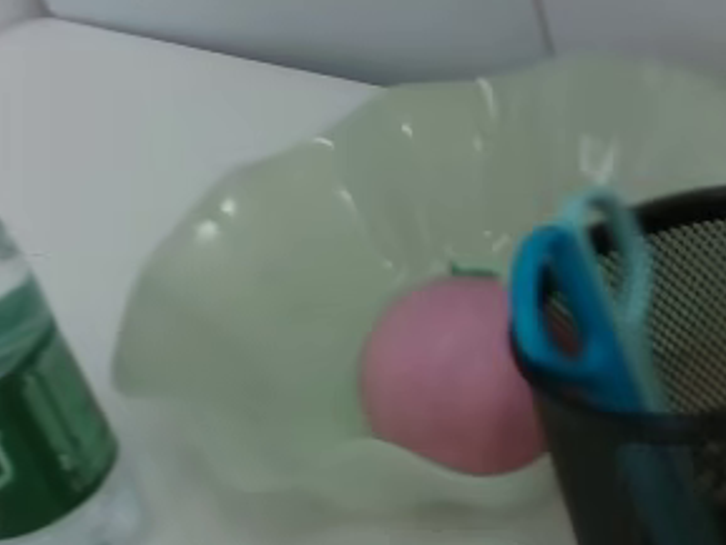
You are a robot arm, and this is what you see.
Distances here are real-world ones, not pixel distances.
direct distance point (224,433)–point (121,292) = 182 mm
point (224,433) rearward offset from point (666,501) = 139 mm
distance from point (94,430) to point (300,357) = 87 mm
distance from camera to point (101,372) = 577 mm
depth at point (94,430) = 461 mm
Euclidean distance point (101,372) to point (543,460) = 238 mm
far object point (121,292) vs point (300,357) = Point (121,292)
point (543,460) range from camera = 390 mm
